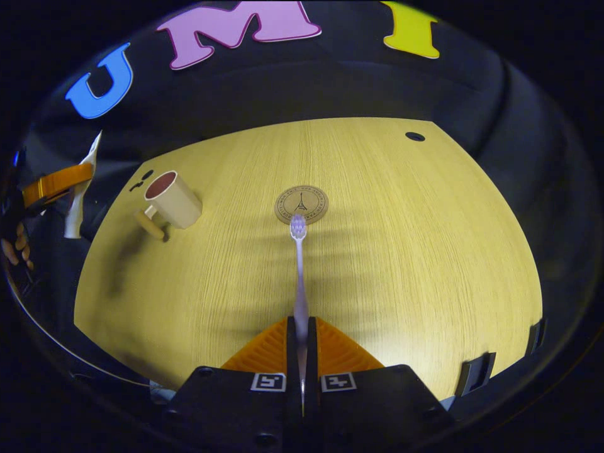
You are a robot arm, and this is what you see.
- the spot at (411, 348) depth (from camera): 17.7 cm
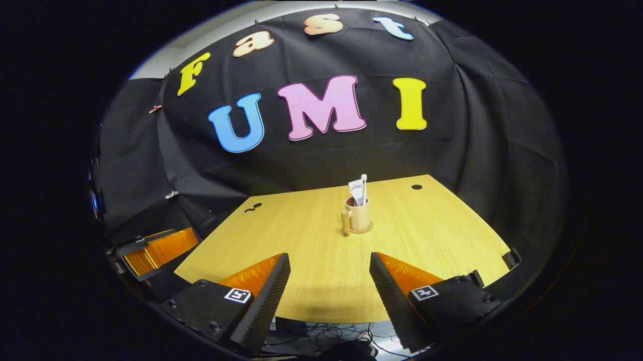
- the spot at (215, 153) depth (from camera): 76.7 cm
